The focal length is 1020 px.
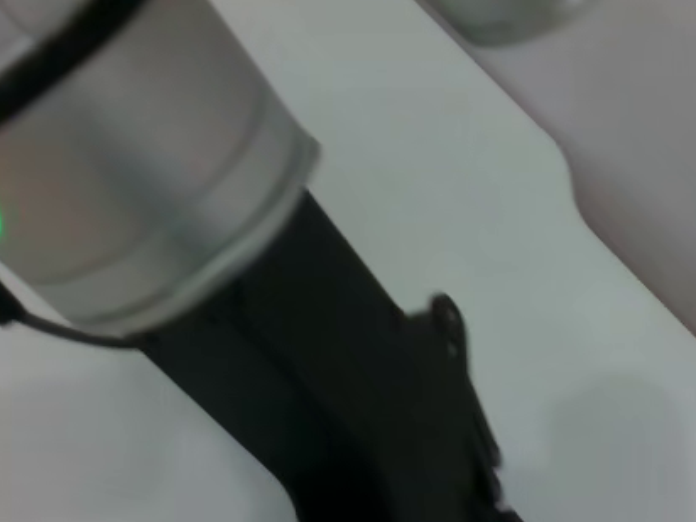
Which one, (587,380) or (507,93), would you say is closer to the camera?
(587,380)

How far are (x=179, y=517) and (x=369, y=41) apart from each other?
296 millimetres

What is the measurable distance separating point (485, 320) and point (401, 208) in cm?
7.5

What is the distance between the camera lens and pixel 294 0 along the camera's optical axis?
23.19 inches

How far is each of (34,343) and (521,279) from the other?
21.7cm

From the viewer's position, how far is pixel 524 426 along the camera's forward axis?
0.43m

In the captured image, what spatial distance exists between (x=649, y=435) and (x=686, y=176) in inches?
4.92

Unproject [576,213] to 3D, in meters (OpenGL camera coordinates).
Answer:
(0.115, 0.024, -0.509)

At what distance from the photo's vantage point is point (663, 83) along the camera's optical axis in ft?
1.52

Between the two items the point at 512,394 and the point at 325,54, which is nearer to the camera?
the point at 512,394

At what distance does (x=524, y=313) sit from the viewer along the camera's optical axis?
466 millimetres

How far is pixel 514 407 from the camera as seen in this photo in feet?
1.42

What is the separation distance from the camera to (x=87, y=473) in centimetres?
39.9

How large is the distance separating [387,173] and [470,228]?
0.170ft

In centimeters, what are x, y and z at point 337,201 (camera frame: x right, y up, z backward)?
(-0.5, 2.9, -49.8)

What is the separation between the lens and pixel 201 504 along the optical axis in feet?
1.29

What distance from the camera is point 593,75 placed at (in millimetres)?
501

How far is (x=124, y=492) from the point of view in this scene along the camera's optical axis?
0.40 meters

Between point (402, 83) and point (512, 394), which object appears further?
point (402, 83)

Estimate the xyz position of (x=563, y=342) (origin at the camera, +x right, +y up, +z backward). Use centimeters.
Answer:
(9.8, -3.7, -45.7)
